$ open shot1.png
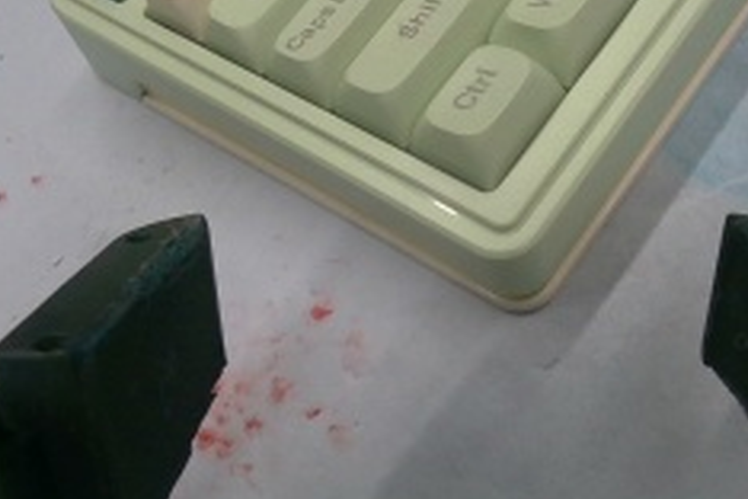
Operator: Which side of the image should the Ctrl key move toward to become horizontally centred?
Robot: left
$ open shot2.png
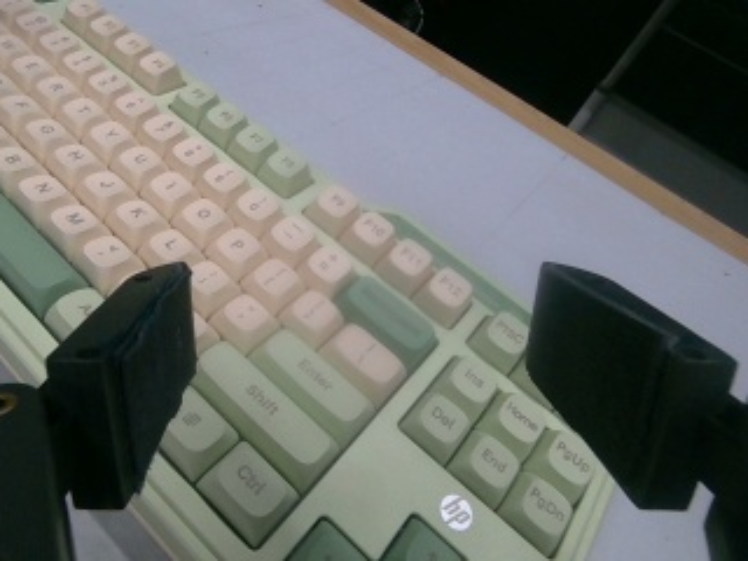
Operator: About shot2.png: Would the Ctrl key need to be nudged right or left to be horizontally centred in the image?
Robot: right
